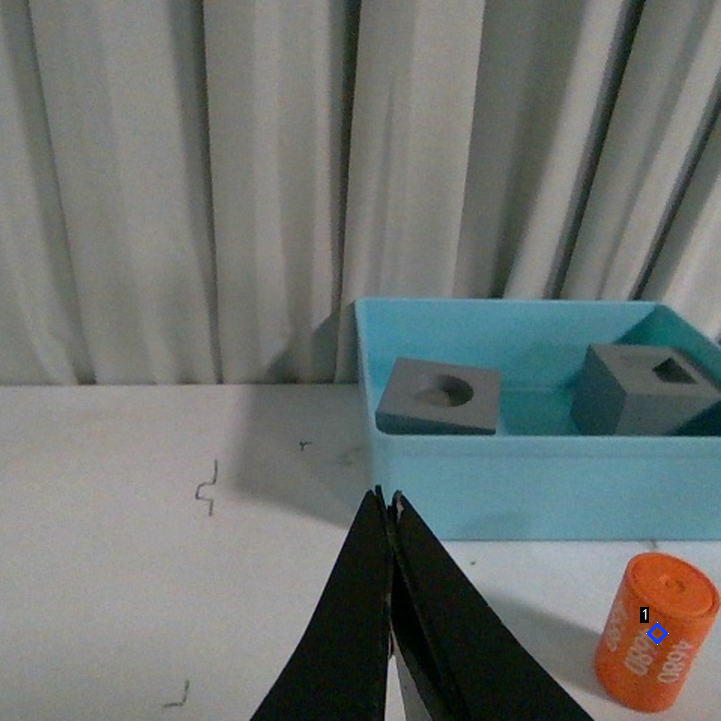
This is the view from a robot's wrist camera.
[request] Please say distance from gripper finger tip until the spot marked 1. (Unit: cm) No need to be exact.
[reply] It measures 29 centimetres.
